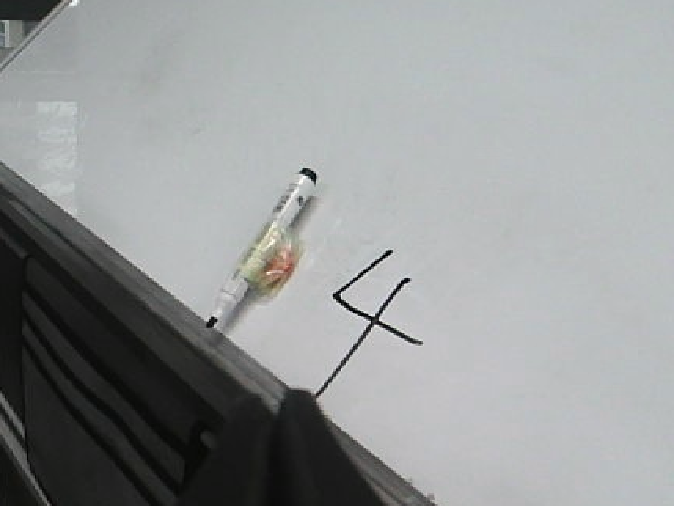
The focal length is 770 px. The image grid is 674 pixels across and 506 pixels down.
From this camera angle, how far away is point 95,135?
2.413 feet

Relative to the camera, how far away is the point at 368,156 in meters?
0.541

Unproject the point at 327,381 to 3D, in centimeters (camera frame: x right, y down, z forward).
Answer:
(-0.6, 7.4, 44.9)

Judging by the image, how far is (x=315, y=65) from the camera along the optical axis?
62.8cm

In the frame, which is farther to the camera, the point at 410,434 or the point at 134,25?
the point at 134,25

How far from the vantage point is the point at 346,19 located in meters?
0.640

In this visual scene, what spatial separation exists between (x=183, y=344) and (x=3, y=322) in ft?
2.074

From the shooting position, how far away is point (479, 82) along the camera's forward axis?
526mm

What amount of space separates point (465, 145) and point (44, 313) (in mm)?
551

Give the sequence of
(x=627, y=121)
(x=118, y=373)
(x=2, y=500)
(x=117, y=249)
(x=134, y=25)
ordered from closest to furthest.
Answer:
(x=627, y=121) → (x=117, y=249) → (x=118, y=373) → (x=134, y=25) → (x=2, y=500)

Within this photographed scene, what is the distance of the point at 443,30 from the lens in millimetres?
573

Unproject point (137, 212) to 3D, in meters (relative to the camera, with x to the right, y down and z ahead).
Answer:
(-0.167, -0.034, 0.635)

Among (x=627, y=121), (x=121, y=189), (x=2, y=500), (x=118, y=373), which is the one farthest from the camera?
(x=2, y=500)

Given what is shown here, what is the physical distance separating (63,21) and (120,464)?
542mm

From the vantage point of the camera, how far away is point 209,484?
3.36 inches

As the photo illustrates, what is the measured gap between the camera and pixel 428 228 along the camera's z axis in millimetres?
480

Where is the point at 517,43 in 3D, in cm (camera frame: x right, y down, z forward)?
(12.1, -14.1, 52.8)

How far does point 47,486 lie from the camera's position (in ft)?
3.147

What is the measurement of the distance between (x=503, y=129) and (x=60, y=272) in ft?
1.631

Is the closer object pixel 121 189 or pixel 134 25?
pixel 121 189

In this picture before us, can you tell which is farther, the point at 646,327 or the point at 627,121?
the point at 627,121

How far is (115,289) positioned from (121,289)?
1.4 centimetres

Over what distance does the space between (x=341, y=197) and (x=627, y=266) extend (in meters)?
0.196
